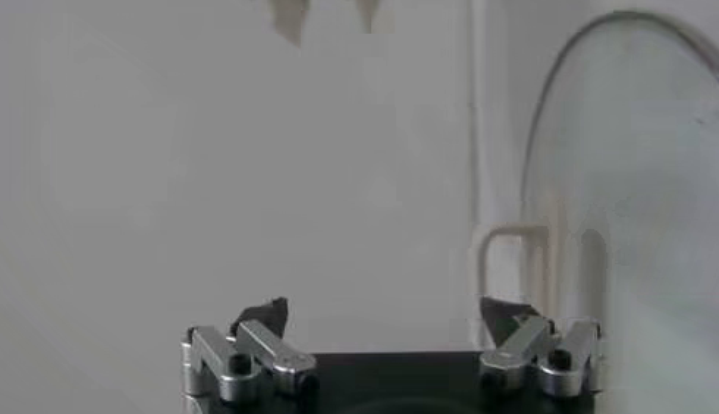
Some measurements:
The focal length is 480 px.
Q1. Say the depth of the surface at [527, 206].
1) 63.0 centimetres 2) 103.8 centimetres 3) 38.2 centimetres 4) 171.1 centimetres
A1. 3

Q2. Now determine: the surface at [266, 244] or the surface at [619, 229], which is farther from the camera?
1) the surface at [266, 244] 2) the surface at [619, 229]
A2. 1

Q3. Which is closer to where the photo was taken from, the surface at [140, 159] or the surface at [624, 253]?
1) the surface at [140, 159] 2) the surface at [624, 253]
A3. 2

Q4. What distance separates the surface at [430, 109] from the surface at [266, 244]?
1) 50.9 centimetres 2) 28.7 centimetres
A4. 2

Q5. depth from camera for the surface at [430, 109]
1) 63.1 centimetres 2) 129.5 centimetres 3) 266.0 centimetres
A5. 1

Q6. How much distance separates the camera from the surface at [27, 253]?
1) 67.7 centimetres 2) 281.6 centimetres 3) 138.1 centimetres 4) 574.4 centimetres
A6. 1

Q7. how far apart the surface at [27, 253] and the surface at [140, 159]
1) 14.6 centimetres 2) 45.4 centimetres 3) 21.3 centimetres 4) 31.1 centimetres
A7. 3

